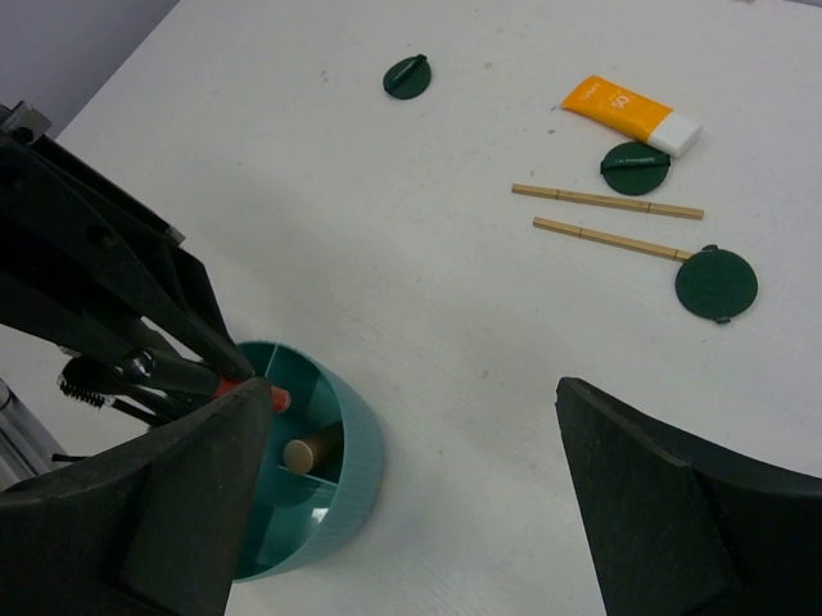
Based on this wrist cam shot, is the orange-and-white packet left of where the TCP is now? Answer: no
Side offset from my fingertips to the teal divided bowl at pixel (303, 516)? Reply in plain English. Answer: The side-to-side move that centers the gripper on the teal divided bowl is 80 mm left.
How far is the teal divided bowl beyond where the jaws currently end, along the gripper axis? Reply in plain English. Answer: The forward distance from the fingertips along the gripper's axis to the teal divided bowl is 51 mm.
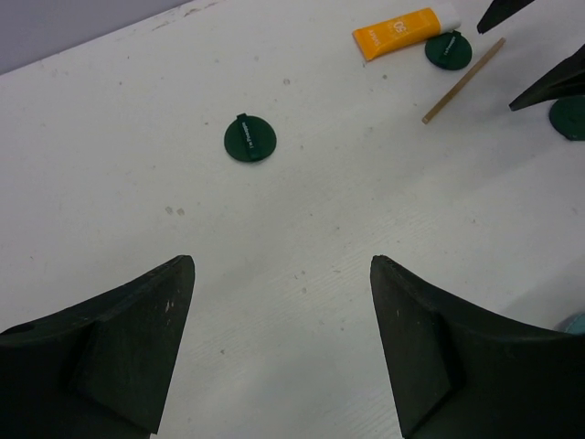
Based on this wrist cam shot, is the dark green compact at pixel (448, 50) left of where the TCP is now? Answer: no
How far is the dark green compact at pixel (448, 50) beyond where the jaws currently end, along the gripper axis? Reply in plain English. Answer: The forward distance from the fingertips along the gripper's axis to the dark green compact at pixel (448, 50) is 312 mm.
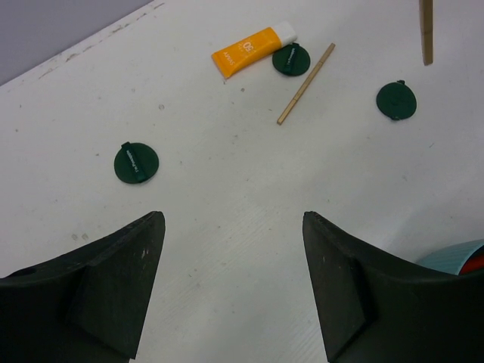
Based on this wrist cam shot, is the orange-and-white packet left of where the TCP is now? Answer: no
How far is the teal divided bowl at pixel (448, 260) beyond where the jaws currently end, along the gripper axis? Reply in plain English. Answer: The forward distance from the fingertips along the gripper's axis to the teal divided bowl is 28 mm.
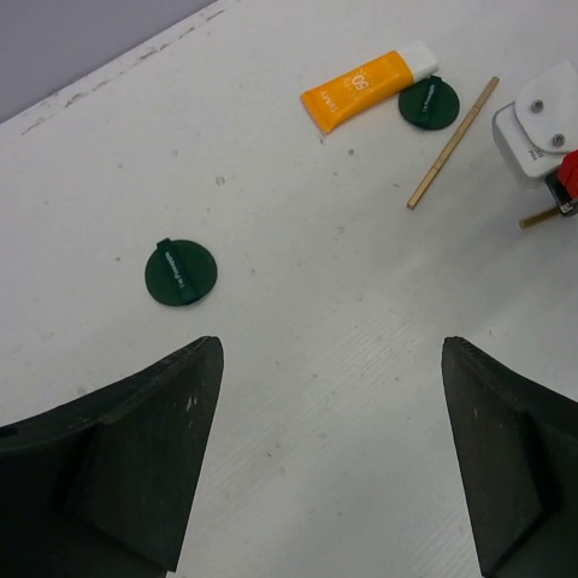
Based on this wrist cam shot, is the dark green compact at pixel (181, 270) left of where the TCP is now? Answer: yes
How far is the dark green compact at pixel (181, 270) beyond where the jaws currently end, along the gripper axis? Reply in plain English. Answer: The forward distance from the fingertips along the gripper's axis to the dark green compact at pixel (181, 270) is 146 mm.
